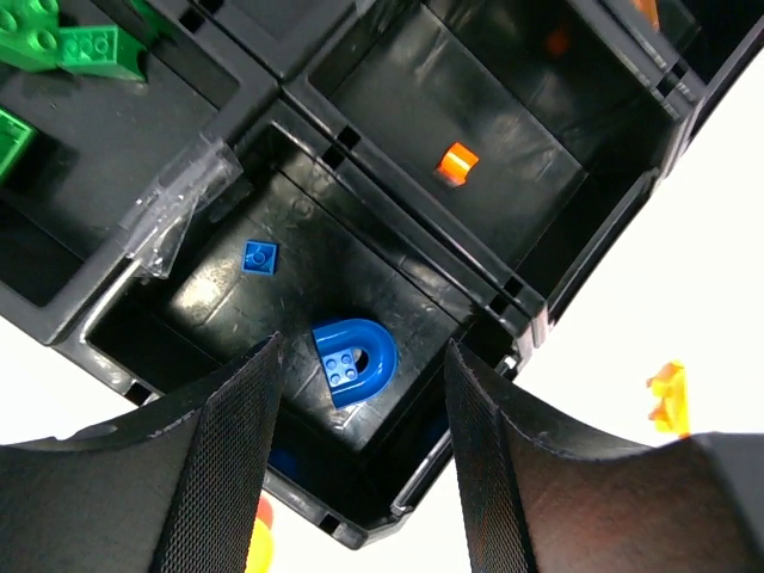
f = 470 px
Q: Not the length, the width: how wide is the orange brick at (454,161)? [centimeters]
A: 1.6
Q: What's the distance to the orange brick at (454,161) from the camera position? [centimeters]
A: 25.2
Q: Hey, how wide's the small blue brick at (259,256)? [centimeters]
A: 1.6
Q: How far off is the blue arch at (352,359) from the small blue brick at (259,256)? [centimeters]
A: 7.1
